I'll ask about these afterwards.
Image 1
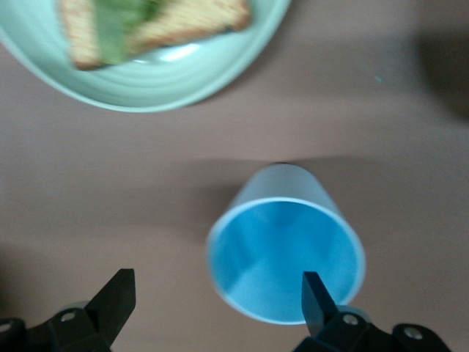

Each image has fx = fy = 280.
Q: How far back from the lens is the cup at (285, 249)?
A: Around 20 cm.
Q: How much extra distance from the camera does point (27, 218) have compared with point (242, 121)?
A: Roughly 6 cm.
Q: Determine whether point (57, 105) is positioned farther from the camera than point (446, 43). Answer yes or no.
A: yes
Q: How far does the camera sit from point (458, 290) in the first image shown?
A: 23 cm or so.
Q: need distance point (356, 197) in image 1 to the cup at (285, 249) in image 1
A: About 7 cm apart.
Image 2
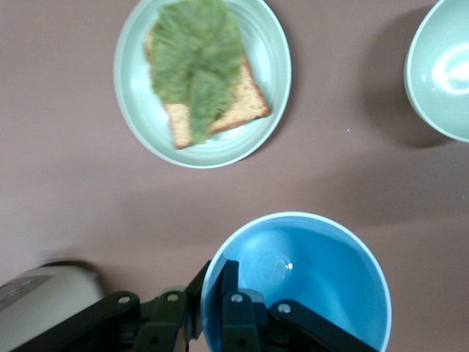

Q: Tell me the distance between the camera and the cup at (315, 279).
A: Close to 18 cm.
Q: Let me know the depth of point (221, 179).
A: It's 35 cm away.
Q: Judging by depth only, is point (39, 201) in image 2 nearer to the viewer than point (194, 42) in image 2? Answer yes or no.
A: no
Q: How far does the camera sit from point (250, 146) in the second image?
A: It's about 31 cm away.
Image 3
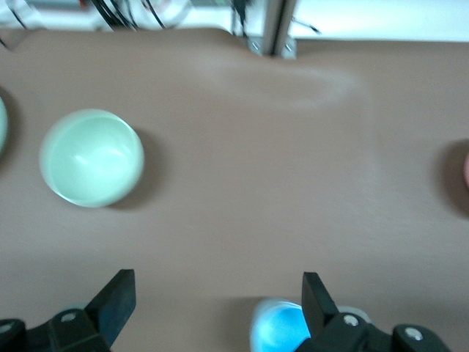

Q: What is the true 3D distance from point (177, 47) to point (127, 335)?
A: That's roughly 46 cm.
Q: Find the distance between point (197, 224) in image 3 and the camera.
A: 43 cm from the camera.
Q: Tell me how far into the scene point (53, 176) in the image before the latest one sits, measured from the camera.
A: Approximately 40 cm.
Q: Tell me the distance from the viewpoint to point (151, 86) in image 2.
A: About 31 cm.
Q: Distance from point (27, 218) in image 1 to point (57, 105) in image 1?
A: It comes to 12 cm.
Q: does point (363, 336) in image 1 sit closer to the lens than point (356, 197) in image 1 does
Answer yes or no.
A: yes
